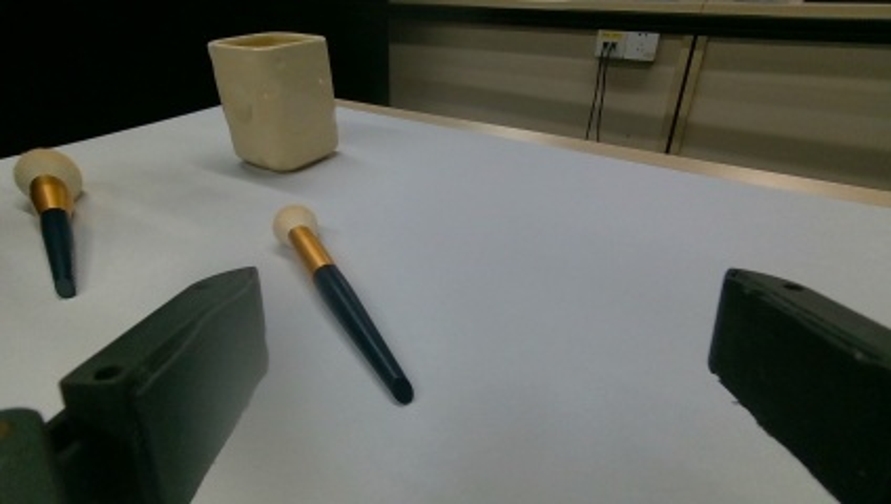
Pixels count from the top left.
- Can I get the width of the cup?
A) 9.6 cm
B) 14.1 cm
- A) 9.6 cm
